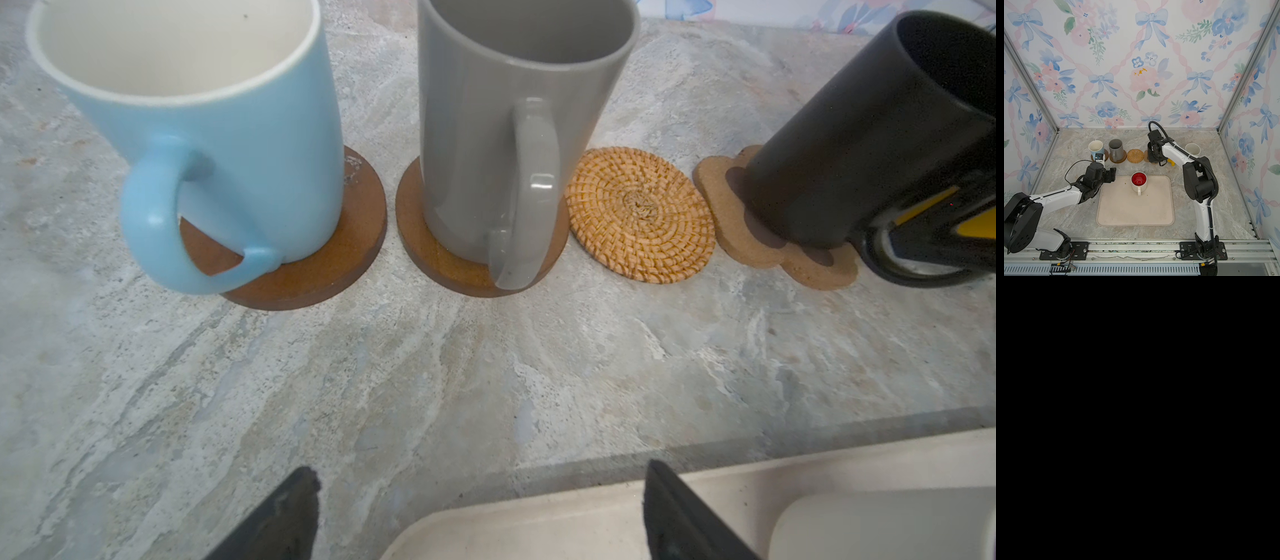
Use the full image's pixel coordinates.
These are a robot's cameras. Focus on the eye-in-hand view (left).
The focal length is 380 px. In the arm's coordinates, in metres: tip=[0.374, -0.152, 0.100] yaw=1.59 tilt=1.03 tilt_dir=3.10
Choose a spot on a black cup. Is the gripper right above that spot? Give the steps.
Black cup: at (876, 127)
Going straight down, the gripper lands at: (449, 503)
Gap right in the picture ≈ 0.211 m
Gap up in the picture ≈ 0.153 m
Picture right, in the arm's axes = (cos(yaw), sin(yaw)) = (cos(1.59), sin(1.59)) = (-0.019, 1.000)
Picture up, in the arm's axes = (-sin(yaw), cos(yaw)) = (-1.000, -0.019)
Move = gap right × picture right + gap up × picture up = 0.211 × (-0.019, 1.000) + 0.153 × (-1.000, -0.019) = (-0.157, 0.208) m
Target = tip + move = (0.374, -0.152) + (-0.157, 0.208) = (0.217, 0.056) m
Length of the move = √((-0.157)² + 0.208²) = 0.261 m
Lined up (within 0.02 m)? 0.261 ≥ 0.02, so no
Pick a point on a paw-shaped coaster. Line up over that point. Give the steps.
Paw-shaped coaster: at (725, 202)
Going straight down, the gripper lands at: (449, 503)
Gap right in the picture ≈ 0.191 m
Gap up in the picture ≈ 0.172 m
Picture right, in the arm's axes = (cos(yaw), sin(yaw)) = (cos(1.59), sin(1.59)) = (-0.019, 1.000)
Picture up, in the arm's axes = (-sin(yaw), cos(yaw)) = (-1.000, -0.019)
Move = gap right × picture right + gap up × picture up = 0.191 × (-0.019, 1.000) + 0.172 × (-1.000, -0.019) = (-0.176, 0.188) m
Target = tip + move = (0.374, -0.152) + (-0.176, 0.188) = (0.198, 0.036) m
Length of the move = √((-0.176)² + 0.188²) = 0.258 m
Lined up before the move (within 0.02 m)? 0.258 ≥ 0.02, so no
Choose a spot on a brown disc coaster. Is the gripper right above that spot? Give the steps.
Brown disc coaster: at (319, 273)
Going straight down, the gripper lands at: (449, 503)
Gap right in the picture ≈ -0.073 m
Gap up in the picture ≈ 0.099 m
Picture right, in the arm's axes = (cos(yaw), sin(yaw)) = (cos(1.59), sin(1.59)) = (-0.019, 1.000)
Picture up, in the arm's axes = (-sin(yaw), cos(yaw)) = (-1.000, -0.019)
Move = gap right × picture right + gap up × picture up = -0.073 × (-0.019, 1.000) + 0.099 × (-1.000, -0.019) = (-0.098, -0.075) m
Target = tip + move = (0.374, -0.152) + (-0.098, -0.075) = (0.276, -0.227) m
Length of the move = √((-0.098)² + (-0.075)²) = 0.123 m
Lined up (within 0.02 m)? 0.123 ≥ 0.02, so no
